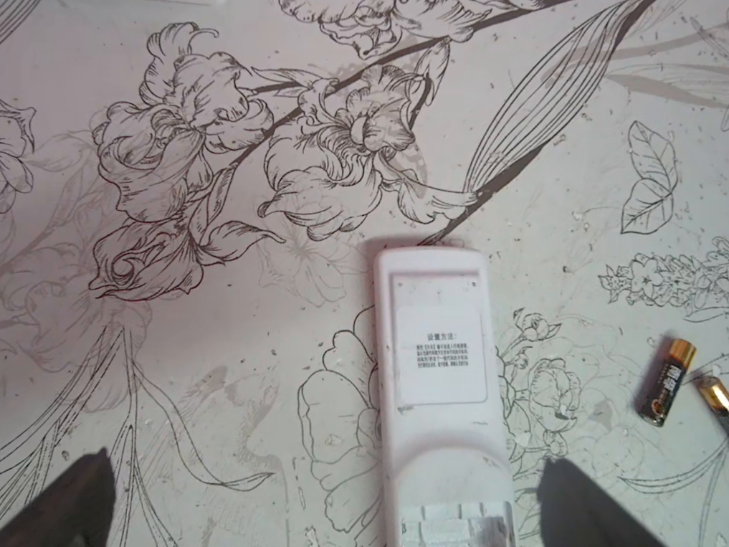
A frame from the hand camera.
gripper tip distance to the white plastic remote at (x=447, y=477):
0.138 meters
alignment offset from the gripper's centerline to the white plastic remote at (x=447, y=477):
right by 0.056 meters, down by 0.101 meters
